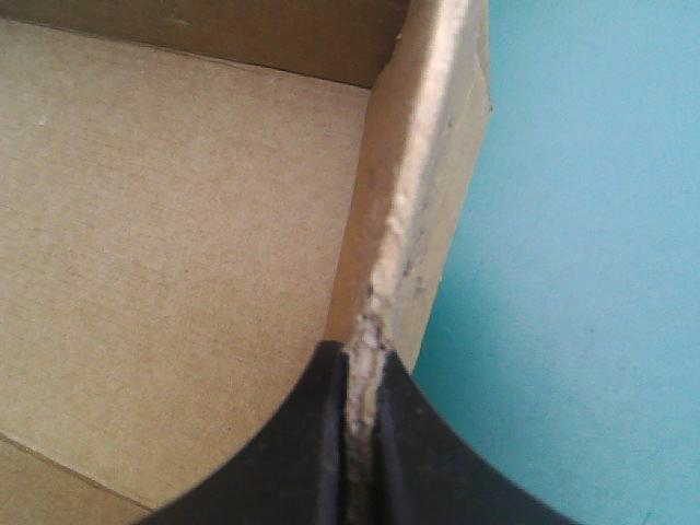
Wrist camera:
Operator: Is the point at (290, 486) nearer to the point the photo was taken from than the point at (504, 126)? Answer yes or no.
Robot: yes
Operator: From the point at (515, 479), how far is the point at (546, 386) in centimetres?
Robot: 6.1 cm
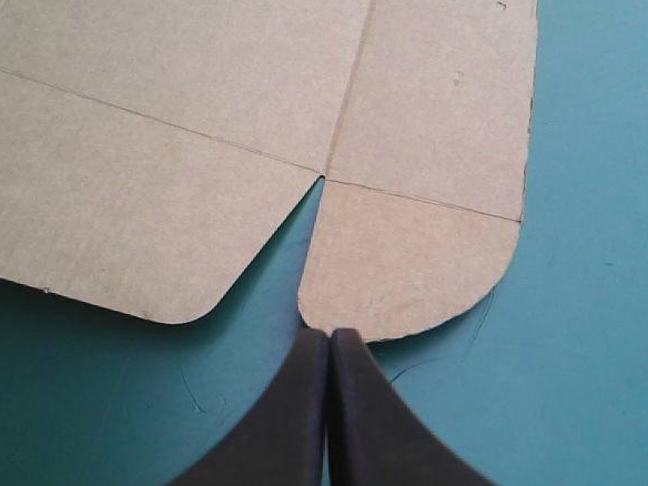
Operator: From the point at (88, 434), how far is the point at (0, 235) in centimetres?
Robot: 9.9 cm
